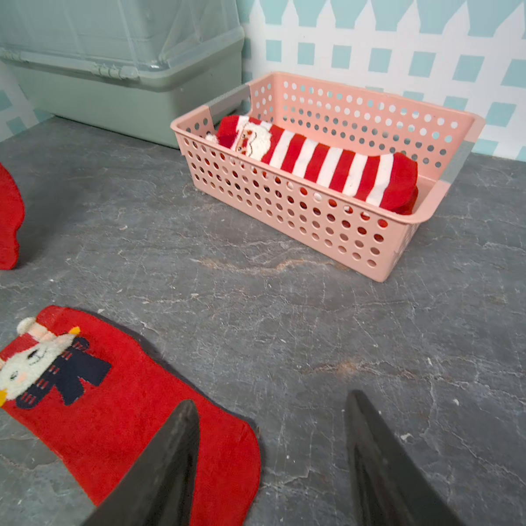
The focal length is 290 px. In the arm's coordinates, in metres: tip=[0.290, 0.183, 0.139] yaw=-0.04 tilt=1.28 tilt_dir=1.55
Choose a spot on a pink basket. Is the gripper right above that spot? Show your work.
Pink basket: at (357, 119)
Where the gripper would land: (277, 503)
Gap right in the picture ≈ 0.121 m
Gap up in the picture ≈ 0.395 m
Picture right, in the arm's axes = (cos(yaw), sin(yaw)) = (cos(-0.04), sin(-0.04)) = (0.999, -0.040)
Picture up, in the arm's axes = (-sin(yaw), cos(yaw)) = (0.040, 0.999)
Move = gap right · picture right + gap up · picture up = 0.121 · (0.999, -0.040) + 0.395 · (0.040, 0.999) = (0.137, 0.390) m
Target = tip + move = (0.290, 0.183) + (0.137, 0.390) = (0.427, 0.573) m
Distance to move = √(0.137² + 0.390²) = 0.413 m
Lined up (within 0.02 m)? 0.413 ≥ 0.02, so no
